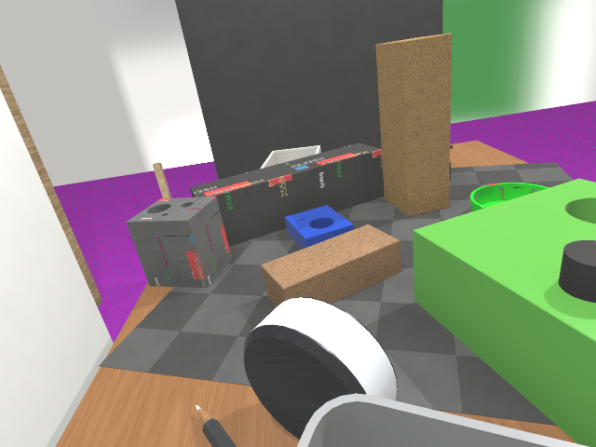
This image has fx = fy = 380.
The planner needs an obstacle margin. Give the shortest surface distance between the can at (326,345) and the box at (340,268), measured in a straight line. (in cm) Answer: Roughly 6.4 cm.
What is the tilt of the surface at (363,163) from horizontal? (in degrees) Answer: Roughly 90 degrees.
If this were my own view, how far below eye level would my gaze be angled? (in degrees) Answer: Roughly 24 degrees.
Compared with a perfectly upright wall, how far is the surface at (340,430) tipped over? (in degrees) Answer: Roughly 0 degrees.
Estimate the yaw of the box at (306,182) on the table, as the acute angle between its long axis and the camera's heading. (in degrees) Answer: Roughly 70 degrees.
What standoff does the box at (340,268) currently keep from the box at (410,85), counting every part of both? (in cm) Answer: Roughly 9.8 cm.
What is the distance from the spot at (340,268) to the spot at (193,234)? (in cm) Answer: Roughly 14.8 cm.
